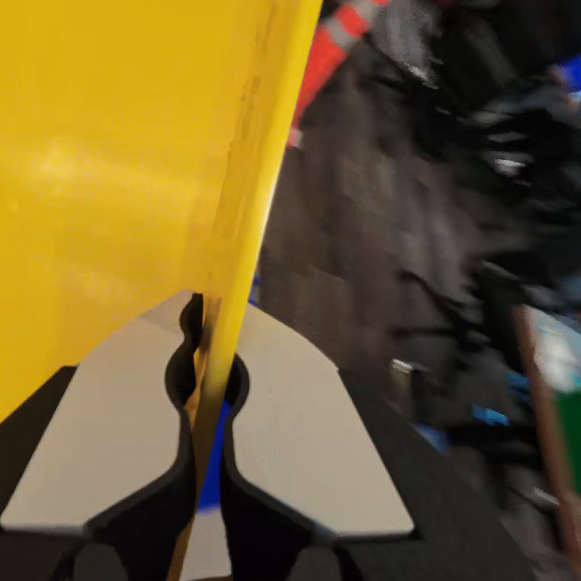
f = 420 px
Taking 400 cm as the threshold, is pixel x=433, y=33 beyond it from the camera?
No
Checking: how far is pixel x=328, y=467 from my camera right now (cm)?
Approx. 7.3 cm
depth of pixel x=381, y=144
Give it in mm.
Approx. 2850 mm
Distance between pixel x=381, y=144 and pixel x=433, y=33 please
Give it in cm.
Approx. 57.8 cm
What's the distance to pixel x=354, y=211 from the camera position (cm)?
Approx. 238.4 cm
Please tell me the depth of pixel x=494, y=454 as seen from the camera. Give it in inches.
Approx. 97.0 in
